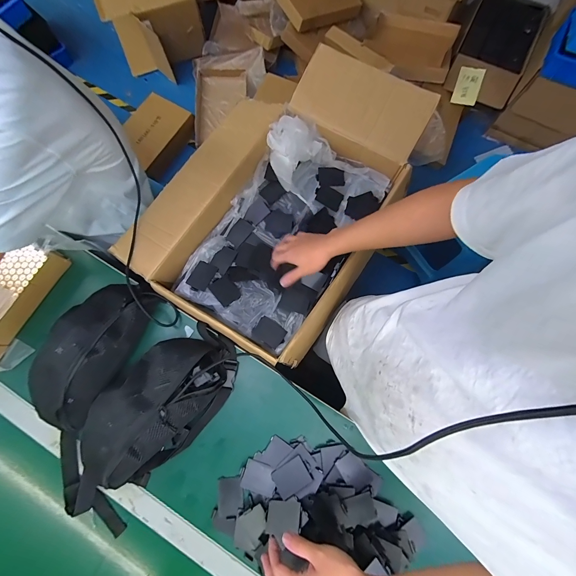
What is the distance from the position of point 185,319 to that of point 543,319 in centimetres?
55.1

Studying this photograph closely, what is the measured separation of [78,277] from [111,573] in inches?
29.98

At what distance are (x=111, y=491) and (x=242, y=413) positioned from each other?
263mm

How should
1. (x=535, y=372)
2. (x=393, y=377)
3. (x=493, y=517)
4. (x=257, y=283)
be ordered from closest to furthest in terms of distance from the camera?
(x=535, y=372) < (x=493, y=517) < (x=393, y=377) < (x=257, y=283)

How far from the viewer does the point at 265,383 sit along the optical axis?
1.828 feet

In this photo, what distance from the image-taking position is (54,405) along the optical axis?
48.9cm

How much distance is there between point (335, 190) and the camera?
668 millimetres

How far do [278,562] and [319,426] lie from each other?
19.9 cm

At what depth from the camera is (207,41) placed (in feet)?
5.184

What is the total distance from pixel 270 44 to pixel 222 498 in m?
1.948

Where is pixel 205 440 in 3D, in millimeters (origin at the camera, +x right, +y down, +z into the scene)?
(-155, 286, 534)

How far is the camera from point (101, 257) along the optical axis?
648 millimetres

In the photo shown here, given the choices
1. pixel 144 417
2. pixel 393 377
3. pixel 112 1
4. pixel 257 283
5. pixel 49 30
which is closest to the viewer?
pixel 393 377

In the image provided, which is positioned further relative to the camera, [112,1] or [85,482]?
[112,1]

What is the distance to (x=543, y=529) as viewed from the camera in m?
0.196

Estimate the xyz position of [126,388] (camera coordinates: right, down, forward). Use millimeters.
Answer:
(-295, 184, 519)

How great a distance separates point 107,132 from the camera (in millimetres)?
555

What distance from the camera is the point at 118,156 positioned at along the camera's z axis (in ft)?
1.960

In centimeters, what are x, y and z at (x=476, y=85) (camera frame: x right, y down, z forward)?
(93.7, -100.4, 141.3)

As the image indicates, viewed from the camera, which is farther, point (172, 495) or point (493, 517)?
point (172, 495)

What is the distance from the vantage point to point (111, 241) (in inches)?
28.99

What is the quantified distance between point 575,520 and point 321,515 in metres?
0.401

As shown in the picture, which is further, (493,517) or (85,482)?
(85,482)
